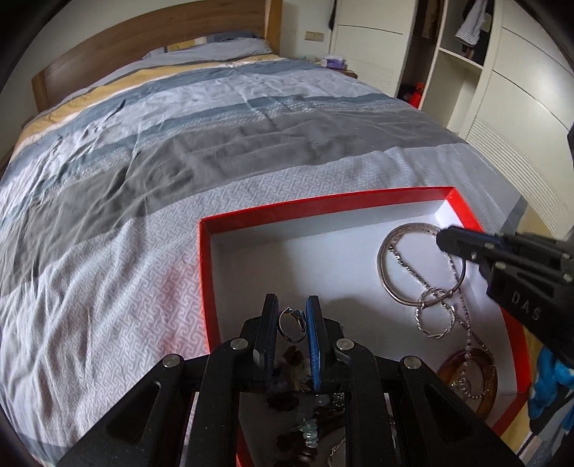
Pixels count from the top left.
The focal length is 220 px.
> distance pixel [233, 182] and pixel [168, 396]
[A] 27.3 centimetres
[B] 39.9 centimetres
[C] 18.7 centimetres
[C]
> Tell me whether pixel [233, 182] is closer to the camera than pixel [316, 415].
[A] Yes
[B] No
[B]
> Give me the depth of pixel [168, 396].
[A] 18.5 centimetres
[B] 4.6 centimetres
[C] 37.3 centimetres
[D] 9.2 centimetres
[B]
> how far away is pixel [456, 316] from the camera in this shot
[A] 7.0 centimetres
[B] 13.2 centimetres
[B]
> How far do you reckon pixel [456, 316] is from pixel [288, 271]?
[A] 1.9 centimetres
[B] 13.8 centimetres
[C] 7.1 centimetres
[D] 3.6 centimetres
[B]
> Estimate how far from the lens pixel [353, 163] is.
[A] 9.6 centimetres
[B] 33.9 centimetres
[C] 22.3 centimetres
[D] 14.6 centimetres
[C]
